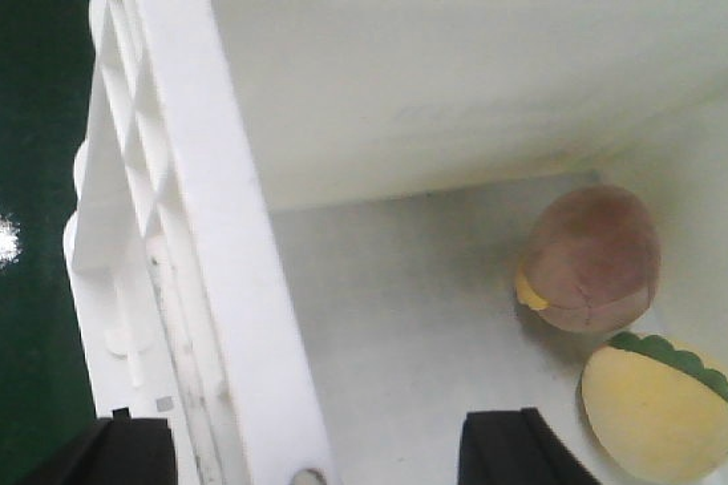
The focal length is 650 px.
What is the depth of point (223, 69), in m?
0.117
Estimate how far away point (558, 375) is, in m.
0.402
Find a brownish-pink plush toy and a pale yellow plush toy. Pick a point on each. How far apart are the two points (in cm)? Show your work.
Brownish-pink plush toy: at (591, 254), depth ≈ 35.4 cm
Pale yellow plush toy: at (656, 417), depth ≈ 34.4 cm
Gap across the image ≈ 9.1 cm
Depth gap = 35.4 − 34.4 = 1.0 cm
Total distance = √(gap across the image² + depth gap²) = √(9.1² + 1.0²) = 9.2 cm
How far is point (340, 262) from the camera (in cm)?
37.8
